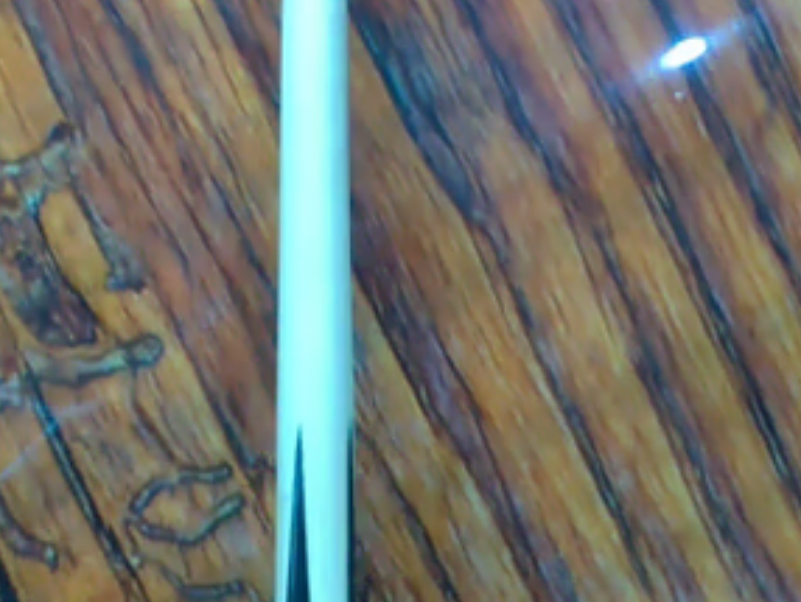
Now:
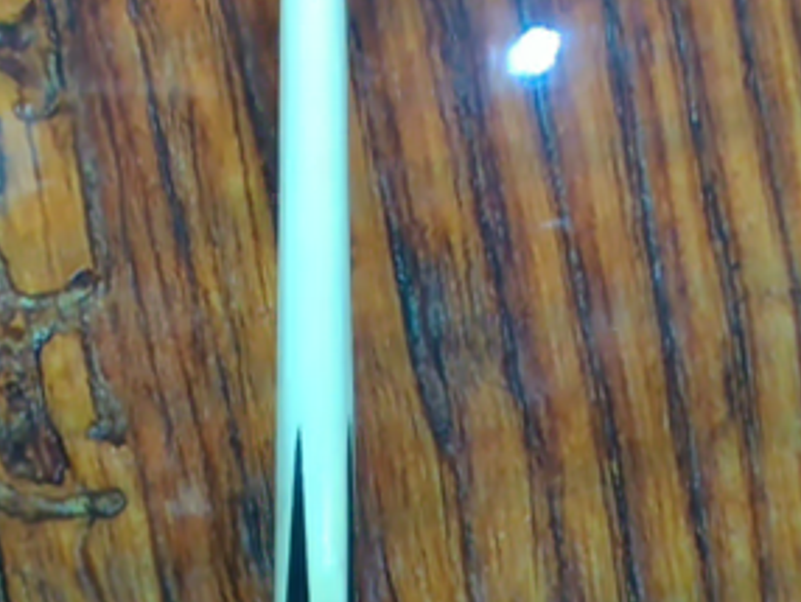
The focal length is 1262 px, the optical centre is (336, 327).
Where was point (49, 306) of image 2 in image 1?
[33, 168]
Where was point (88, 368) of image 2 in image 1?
[88, 220]
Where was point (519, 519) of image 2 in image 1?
[575, 270]
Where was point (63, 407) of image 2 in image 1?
[75, 265]
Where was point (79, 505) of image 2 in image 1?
[118, 358]
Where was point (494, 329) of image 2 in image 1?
[489, 76]
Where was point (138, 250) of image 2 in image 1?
[103, 89]
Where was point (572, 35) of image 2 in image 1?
out of view
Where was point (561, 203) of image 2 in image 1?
out of view
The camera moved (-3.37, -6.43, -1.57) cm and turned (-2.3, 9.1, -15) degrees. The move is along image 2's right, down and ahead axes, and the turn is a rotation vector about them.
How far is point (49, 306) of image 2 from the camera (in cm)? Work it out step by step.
Same point in image 1: (33, 168)
Lens distortion: small
Without the rotation = (33, 168) rotated by (2.3, -9.1, 15) degrees = (-127, 3)
Parallax in y = 3 − 306 = -303 px
Pixels from centre = 3 − 327 = -324 px
Depth = (focal length × move down − pixels from centre × move ahead) / parallax = (1262 × (-6.43) − (-324) × (-1.57)) / (-303) = (-8114.66 − 508.68) / (-303) = -8623.34 / (-303) = 28.5 cm
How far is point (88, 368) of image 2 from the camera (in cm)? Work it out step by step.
Same point in image 1: (88, 220)
Lens distortion: small
Without the rotation = (88, 220) rotated by (2.3, -9.1, 15) degrees = (-83, 73)
Parallax in y = 73 − 368 = -295 px
Pixels from centre = 73 − 327 = -254 px
Depth = (focal length × move down − pixels from centre × move ahead) / parallax = (1262 × (-6.43) − (-254) × (-1.57)) / (-295) = (-8114.66 − 398.78) / (-295) = -8513.44 / (-295) = 28.9 cm
